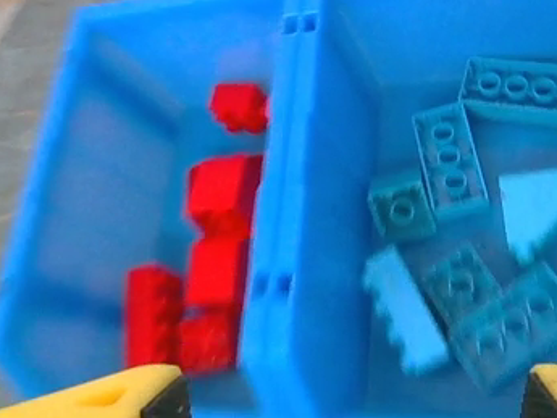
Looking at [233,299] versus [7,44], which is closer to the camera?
[233,299]

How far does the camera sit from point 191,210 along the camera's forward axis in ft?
1.207

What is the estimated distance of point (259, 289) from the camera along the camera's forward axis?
0.279 meters

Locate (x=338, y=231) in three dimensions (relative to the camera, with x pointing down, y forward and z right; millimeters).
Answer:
(11, 328, 31)

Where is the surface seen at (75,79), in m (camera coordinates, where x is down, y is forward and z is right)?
(-0.076, 0.379, -0.118)

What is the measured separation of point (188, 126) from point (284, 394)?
24.3cm

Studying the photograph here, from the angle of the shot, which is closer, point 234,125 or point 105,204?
point 105,204

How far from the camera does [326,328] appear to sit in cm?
30.7

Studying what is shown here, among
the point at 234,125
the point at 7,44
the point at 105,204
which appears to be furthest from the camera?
the point at 7,44

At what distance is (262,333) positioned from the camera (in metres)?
0.271

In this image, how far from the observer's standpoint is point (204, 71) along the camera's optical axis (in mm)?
420

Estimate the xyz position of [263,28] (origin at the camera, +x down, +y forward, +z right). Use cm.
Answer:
(-10.6, 36.6, -0.8)

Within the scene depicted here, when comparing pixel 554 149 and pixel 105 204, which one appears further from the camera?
pixel 105 204

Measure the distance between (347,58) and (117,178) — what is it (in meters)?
0.164

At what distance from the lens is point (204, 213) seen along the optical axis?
1.198 feet

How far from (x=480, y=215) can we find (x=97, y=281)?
226mm

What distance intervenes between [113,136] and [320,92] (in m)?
0.156

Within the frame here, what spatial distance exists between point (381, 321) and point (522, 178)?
113mm

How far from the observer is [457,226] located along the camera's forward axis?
1.176 ft

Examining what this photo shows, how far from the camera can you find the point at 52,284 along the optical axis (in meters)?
0.358

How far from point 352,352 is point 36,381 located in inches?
6.44

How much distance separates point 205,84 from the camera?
0.436m

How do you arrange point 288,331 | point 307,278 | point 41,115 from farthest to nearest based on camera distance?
1. point 41,115
2. point 307,278
3. point 288,331
